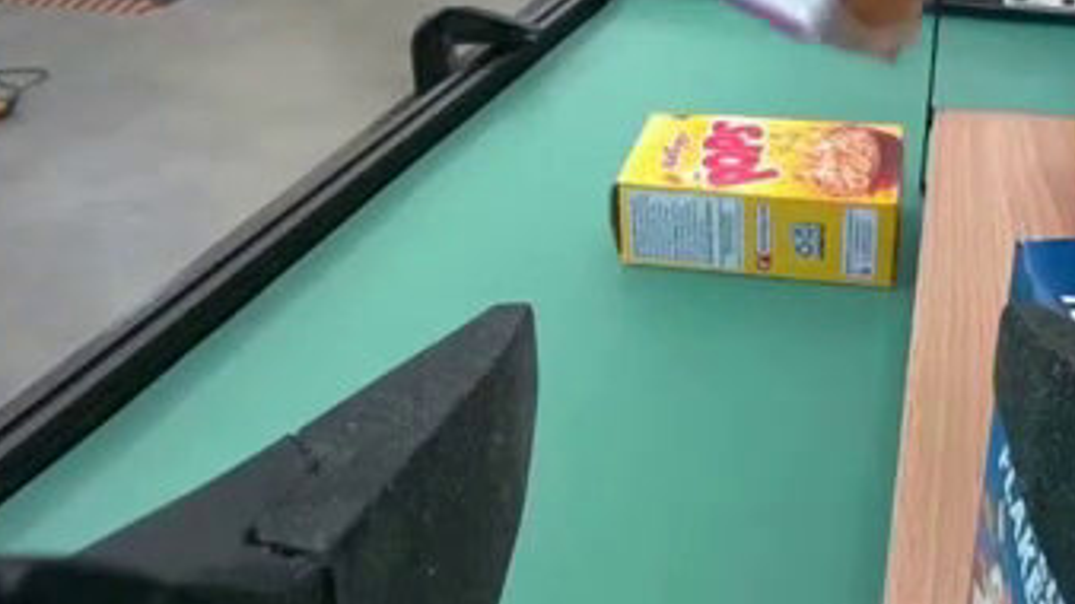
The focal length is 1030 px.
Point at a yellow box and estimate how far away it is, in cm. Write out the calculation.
Position in the image: (758, 198)
Endpoints: (616, 188), (901, 206)
Size in the image = sqrt((901 - 616)^2 + (206 - 188)^2) = 286 px
Physical size ≈ 12.0 cm
Distance from the camera = focal length * physical size / size in the image = 1030 * 12.0 / 286 = 43.2 cm
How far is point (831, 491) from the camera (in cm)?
34.6
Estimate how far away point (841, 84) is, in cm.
60.4
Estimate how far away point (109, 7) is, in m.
2.724
